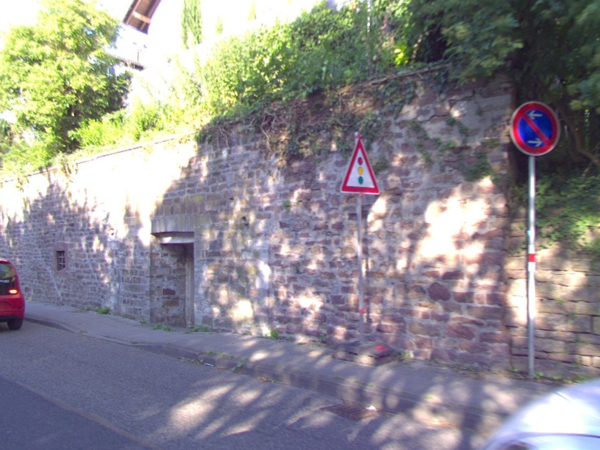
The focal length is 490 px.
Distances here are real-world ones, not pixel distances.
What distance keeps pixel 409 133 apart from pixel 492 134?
109 centimetres

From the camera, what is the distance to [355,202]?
7.10 metres

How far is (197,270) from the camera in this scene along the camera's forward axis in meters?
11.7

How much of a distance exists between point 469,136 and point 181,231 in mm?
6100

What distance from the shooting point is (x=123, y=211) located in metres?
11.5

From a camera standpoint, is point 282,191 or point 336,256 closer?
point 336,256

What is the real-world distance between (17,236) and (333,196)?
1271 centimetres

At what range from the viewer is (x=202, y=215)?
9.61 metres

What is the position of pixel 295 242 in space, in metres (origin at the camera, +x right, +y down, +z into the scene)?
(-0.06, 0.28, 8.08)

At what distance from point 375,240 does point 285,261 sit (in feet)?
5.89

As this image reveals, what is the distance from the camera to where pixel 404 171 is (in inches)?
262

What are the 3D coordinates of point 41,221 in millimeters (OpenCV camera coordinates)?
(-7512, -102, 14652)

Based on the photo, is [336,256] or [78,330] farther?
[78,330]

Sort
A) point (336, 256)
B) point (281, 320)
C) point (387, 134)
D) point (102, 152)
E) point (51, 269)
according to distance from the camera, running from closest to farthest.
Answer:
point (387, 134) < point (336, 256) < point (281, 320) < point (102, 152) < point (51, 269)

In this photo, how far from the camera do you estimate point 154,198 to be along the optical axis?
1071cm

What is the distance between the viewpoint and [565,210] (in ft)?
18.4

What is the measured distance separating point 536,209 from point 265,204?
434cm

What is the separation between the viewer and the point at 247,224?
8690 millimetres

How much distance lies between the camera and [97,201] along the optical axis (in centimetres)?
1251

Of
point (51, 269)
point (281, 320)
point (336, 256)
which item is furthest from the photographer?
point (51, 269)

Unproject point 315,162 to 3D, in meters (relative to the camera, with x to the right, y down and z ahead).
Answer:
(0.24, -0.95, 7.78)

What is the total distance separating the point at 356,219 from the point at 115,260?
7.04 metres

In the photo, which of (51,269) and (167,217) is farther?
(51,269)
